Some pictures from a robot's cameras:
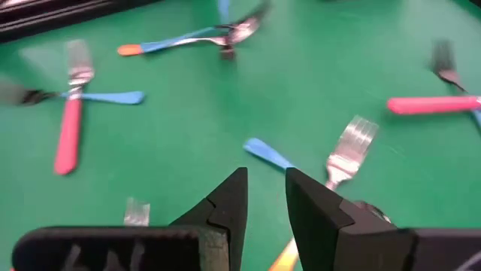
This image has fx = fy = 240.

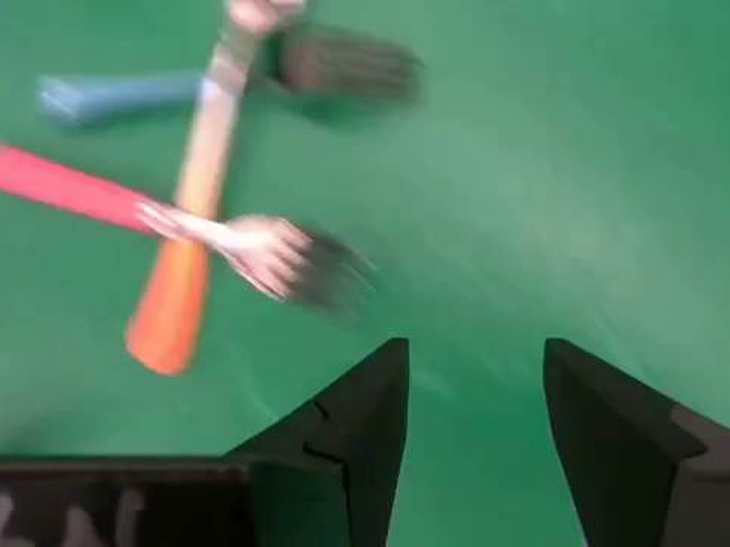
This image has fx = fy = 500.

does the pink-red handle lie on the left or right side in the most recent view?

left

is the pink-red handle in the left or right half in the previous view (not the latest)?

left

